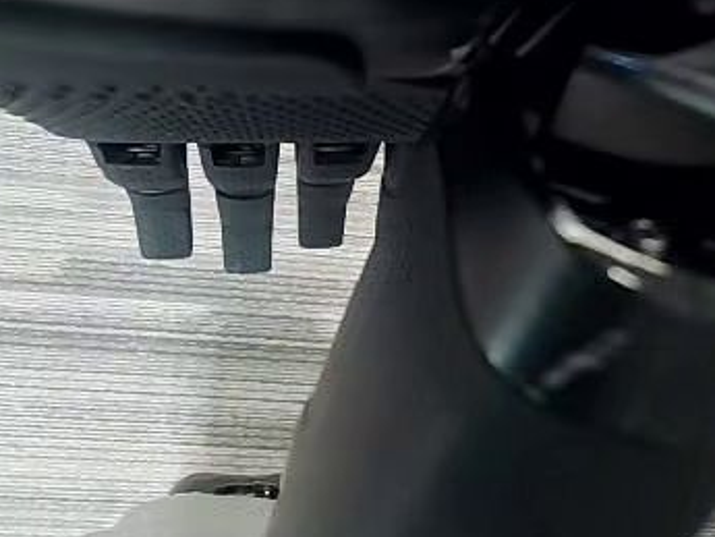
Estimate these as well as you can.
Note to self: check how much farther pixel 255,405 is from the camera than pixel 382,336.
Approx. 48.9 centimetres.

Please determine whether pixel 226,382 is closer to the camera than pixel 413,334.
No.

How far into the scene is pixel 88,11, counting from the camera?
Approx. 5.6 centimetres.

